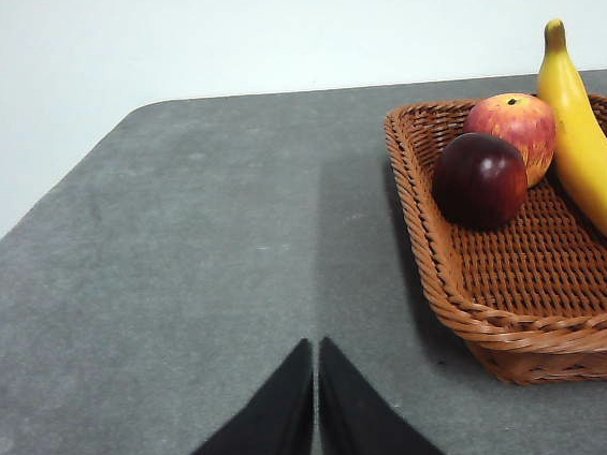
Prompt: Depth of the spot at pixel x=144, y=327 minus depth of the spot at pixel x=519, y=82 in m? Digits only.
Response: -0.359

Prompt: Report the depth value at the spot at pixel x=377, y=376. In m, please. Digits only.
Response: 0.257

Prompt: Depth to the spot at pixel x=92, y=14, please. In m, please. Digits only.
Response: 0.669

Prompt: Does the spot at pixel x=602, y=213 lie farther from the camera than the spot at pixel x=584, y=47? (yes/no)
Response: no

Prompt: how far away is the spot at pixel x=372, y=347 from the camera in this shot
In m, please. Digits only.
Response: 0.275

